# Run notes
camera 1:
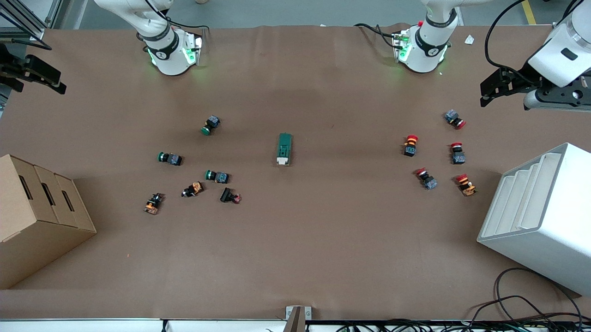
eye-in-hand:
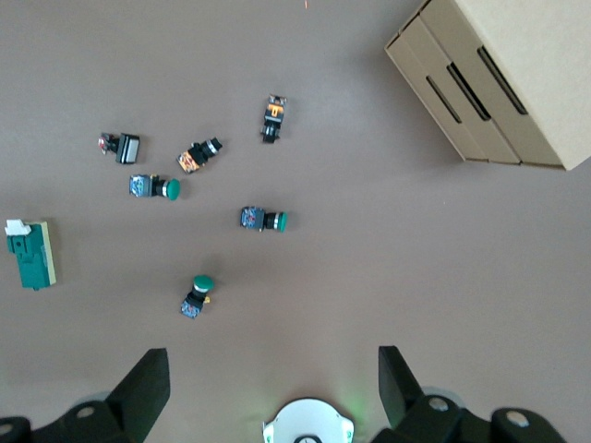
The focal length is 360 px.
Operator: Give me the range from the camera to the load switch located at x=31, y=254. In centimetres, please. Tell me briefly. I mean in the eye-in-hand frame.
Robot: About 62.9 centimetres.
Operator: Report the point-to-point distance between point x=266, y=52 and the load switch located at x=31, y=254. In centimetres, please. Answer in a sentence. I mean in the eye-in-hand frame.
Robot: They're about 54.4 centimetres apart.
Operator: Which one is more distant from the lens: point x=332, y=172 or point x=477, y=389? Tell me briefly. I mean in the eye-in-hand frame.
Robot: point x=477, y=389
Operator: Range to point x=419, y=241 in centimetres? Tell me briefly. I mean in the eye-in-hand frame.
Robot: Around 66.7 centimetres.
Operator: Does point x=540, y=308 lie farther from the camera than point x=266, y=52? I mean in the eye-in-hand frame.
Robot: Yes
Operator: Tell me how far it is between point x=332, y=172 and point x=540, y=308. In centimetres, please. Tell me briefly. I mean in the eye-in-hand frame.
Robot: roughly 49.4 centimetres
